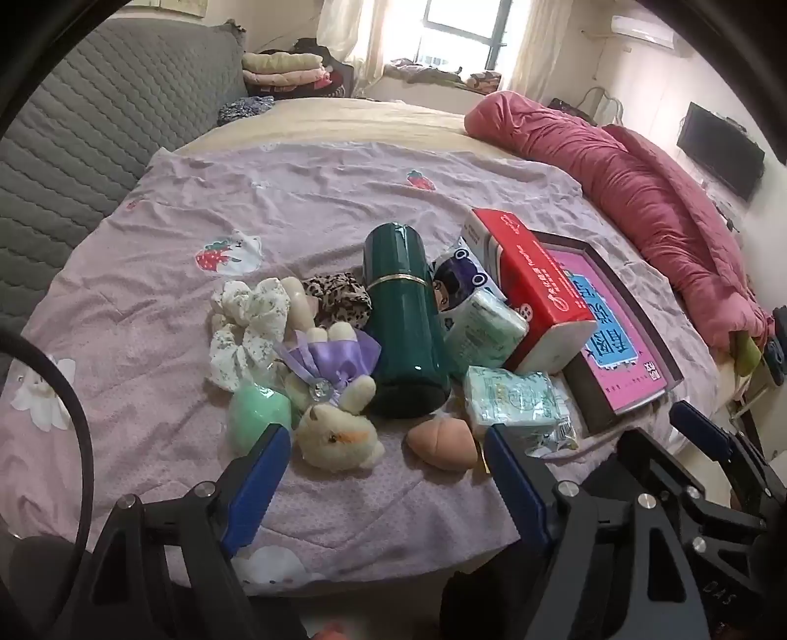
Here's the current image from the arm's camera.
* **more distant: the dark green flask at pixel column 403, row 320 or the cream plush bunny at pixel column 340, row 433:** dark green flask
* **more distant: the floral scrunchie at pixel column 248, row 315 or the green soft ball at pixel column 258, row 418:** floral scrunchie
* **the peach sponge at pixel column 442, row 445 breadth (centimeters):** 4
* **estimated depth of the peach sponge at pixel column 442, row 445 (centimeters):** 20
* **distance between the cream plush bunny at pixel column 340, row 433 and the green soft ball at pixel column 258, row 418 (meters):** 0.05
